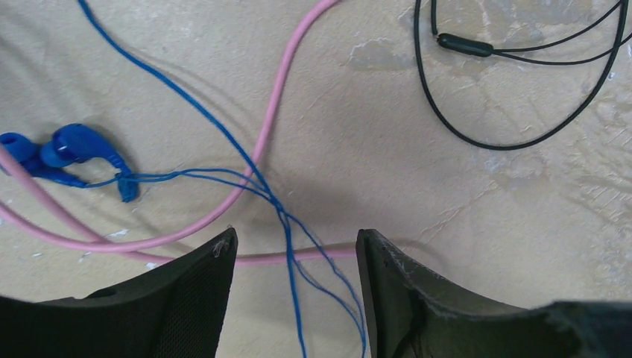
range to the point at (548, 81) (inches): 6
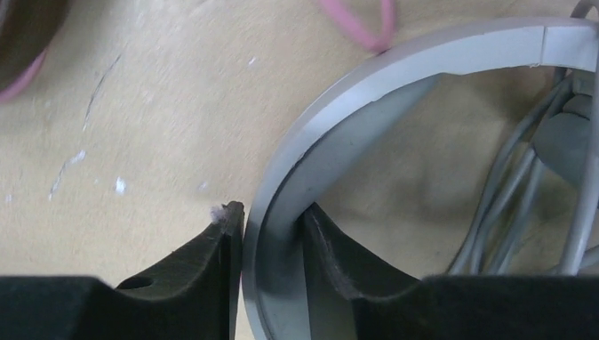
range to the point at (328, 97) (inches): 5
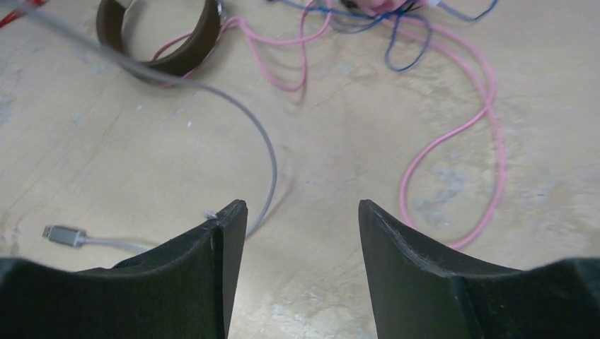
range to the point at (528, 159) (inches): 11
